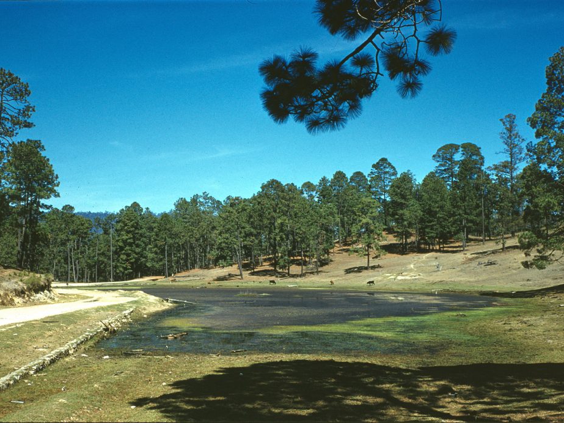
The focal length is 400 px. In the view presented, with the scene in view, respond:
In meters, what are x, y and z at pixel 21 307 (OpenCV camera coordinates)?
(-15.07, 5.58, 23.10)

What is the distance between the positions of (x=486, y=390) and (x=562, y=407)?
1.95m

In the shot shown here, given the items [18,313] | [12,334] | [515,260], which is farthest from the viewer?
[515,260]

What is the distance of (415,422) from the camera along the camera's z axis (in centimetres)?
694

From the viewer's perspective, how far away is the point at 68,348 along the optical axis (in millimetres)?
13947

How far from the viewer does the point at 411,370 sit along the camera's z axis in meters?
11.2

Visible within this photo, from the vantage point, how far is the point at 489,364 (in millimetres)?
11773

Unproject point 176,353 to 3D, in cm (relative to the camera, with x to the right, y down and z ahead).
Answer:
(-374, 503, 1412)

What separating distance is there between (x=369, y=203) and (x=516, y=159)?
31536mm

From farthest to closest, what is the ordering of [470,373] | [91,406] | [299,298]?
[299,298] → [470,373] → [91,406]

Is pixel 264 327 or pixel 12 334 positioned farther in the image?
pixel 264 327

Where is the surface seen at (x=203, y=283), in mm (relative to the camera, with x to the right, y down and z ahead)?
(-14152, 13123, 72158)

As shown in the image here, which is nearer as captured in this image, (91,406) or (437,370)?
(91,406)

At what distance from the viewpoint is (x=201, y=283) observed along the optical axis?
2858 inches

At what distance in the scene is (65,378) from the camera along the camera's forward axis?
34.5ft

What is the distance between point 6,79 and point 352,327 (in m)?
42.2

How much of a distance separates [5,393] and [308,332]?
41.9 feet

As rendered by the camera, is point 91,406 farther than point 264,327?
No

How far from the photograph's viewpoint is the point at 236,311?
1173 inches

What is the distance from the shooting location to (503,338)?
1606 centimetres

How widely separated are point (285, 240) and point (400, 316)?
173 ft

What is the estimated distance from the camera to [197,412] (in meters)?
7.38

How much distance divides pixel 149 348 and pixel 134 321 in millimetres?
10004
